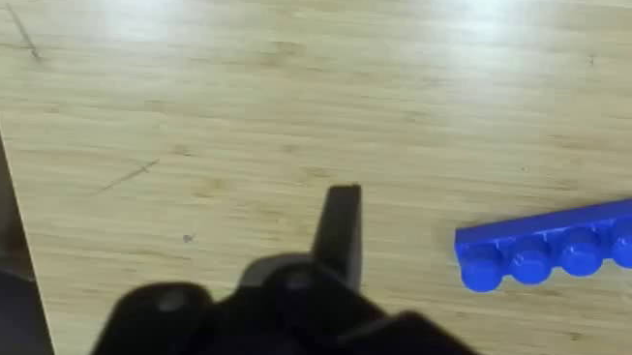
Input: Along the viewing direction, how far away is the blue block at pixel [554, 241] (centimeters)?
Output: Approx. 43.8 cm.
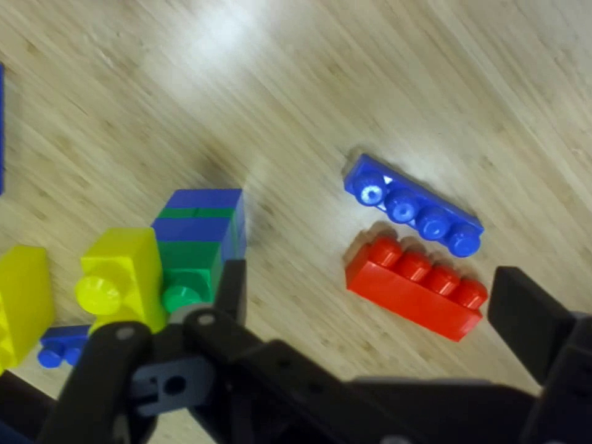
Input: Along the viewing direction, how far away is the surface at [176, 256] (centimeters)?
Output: Approx. 31.5 cm.
